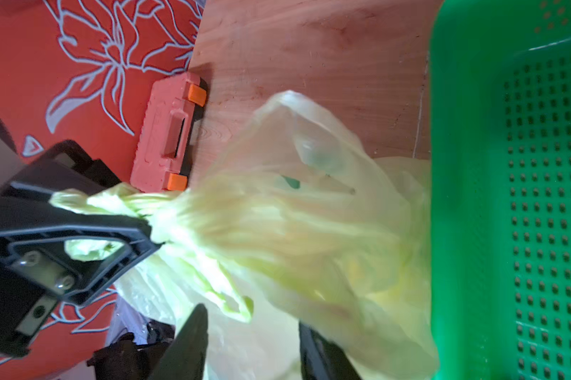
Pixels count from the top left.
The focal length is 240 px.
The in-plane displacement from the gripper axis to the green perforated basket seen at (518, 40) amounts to 23.1 cm to the right and 9.5 cm up.
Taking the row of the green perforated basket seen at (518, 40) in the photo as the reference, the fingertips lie below it.
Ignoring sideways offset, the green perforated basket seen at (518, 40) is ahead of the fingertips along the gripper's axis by 18.0 cm.
